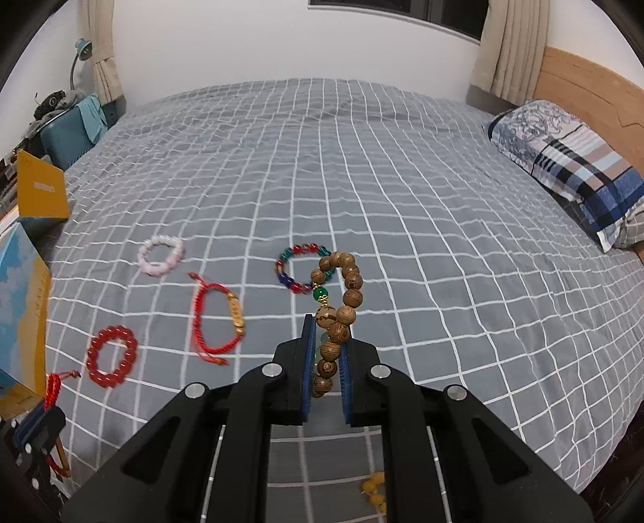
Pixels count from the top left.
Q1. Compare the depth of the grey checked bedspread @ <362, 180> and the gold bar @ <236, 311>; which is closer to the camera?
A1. gold bar

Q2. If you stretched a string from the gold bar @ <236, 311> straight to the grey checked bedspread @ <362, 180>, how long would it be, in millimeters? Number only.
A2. 309

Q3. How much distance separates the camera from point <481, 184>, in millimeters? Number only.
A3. 448

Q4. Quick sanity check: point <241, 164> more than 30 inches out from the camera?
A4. No.

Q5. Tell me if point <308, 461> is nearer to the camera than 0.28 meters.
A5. Yes.

